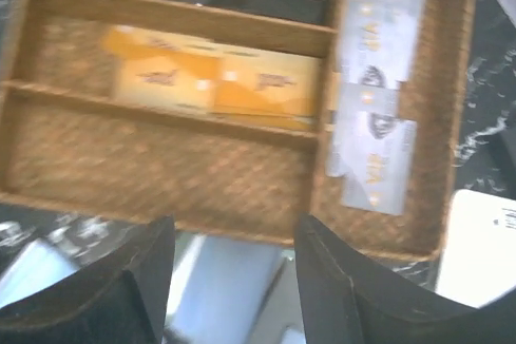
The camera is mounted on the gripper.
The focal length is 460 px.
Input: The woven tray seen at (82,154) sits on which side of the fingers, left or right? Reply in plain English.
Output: Should be left.
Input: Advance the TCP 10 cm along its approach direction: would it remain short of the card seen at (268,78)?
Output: yep
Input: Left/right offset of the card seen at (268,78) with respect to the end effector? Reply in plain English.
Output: 3.0 cm to the right, approximately.
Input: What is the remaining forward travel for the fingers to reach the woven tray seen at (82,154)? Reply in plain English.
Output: Still 18.3 cm.
